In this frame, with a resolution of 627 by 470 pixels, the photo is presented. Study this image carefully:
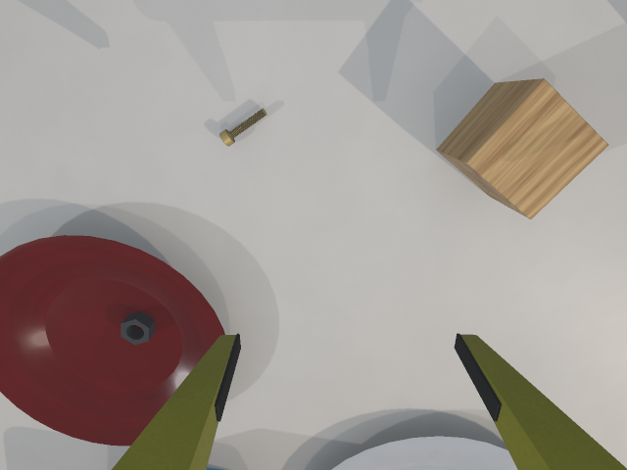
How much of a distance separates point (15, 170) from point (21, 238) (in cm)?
3.9

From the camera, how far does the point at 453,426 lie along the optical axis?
0.252 metres

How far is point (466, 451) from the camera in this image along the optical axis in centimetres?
24.4

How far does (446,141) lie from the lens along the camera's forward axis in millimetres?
179

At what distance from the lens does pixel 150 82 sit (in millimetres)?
173

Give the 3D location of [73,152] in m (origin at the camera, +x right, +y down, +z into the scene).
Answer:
(-0.124, -0.043, 0.185)

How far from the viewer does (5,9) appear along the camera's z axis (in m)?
0.162

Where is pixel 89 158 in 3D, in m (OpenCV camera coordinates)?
(-0.116, -0.040, 0.186)

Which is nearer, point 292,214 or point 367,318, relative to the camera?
point 292,214

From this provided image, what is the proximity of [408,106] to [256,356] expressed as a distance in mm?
174

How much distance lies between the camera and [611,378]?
0.237 metres

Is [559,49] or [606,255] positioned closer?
[559,49]

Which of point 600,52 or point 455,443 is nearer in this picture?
point 600,52

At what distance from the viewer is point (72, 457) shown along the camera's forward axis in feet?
0.866

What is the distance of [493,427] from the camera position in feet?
0.828

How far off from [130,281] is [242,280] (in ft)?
0.206

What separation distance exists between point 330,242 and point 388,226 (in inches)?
1.31
